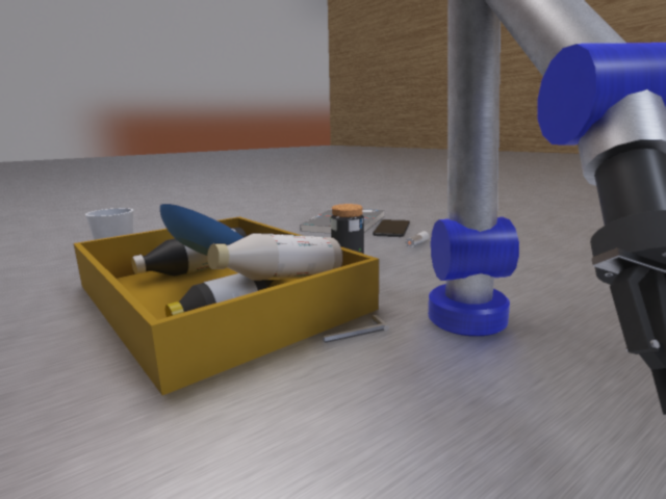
Operator: Distance between the bottle at 277,256 and the phone at 391,228 please
Robot: Estimated: 549 millimeters.
Operator: What is the distance between the camera and the jar at 349,227?
Robot: The jar at 349,227 sits about 761 millimeters away.
Operator: Length of the straight line joining pixel 189,215 and the bowl at 196,229?
Robot: About 20 millimeters apart.
Operator: Quick one: depth of the bottle at 277,256?
Robot: It's 523 millimeters away.
Operator: distance camera the phone at 391,228
Robot: The depth is 1026 millimeters.
Operator: what's the gap in depth from pixel 299,288 to the bowl at 196,229
Robot: About 91 millimeters.
